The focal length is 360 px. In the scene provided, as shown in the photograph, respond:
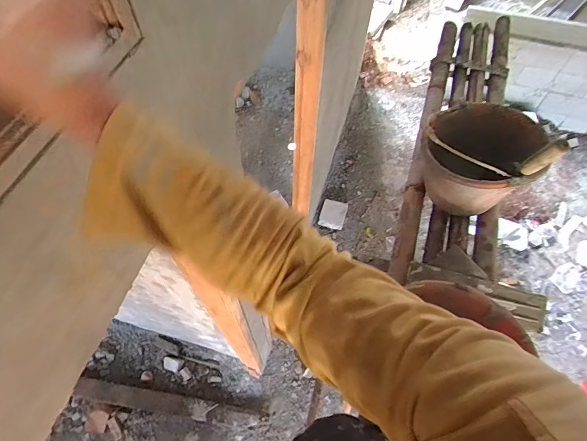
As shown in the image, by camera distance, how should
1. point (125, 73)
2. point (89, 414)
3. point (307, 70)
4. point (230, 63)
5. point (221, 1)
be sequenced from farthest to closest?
point (89, 414)
point (307, 70)
point (230, 63)
point (221, 1)
point (125, 73)

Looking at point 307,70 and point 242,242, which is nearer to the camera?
point 242,242

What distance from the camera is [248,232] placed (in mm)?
283

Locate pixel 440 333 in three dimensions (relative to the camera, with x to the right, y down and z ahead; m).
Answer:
(0.096, 0.073, 0.233)

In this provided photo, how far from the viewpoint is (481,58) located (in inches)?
49.80

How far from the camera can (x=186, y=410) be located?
2.171m

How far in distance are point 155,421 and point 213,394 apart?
359 mm

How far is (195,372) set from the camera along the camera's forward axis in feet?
7.466

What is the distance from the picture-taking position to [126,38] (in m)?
0.357

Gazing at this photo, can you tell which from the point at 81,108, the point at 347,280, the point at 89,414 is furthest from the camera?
the point at 89,414

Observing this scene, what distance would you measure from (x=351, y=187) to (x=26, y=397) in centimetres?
267.0

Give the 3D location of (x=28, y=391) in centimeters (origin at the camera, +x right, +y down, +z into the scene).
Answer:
(-27.0, 17.4, 36.6)

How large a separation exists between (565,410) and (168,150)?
275 mm

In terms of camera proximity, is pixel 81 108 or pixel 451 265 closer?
pixel 81 108

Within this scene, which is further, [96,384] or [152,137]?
[96,384]

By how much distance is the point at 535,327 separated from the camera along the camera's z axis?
0.771 meters

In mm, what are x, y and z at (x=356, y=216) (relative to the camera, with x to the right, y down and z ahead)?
(489, -34, 2765)

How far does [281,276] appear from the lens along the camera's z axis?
0.964 ft

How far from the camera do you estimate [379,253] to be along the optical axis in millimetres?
2683

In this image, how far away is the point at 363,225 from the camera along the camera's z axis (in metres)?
2.750

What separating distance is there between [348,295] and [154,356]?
2.375 metres

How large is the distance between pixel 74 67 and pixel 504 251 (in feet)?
9.341

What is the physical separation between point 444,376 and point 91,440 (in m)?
2.540
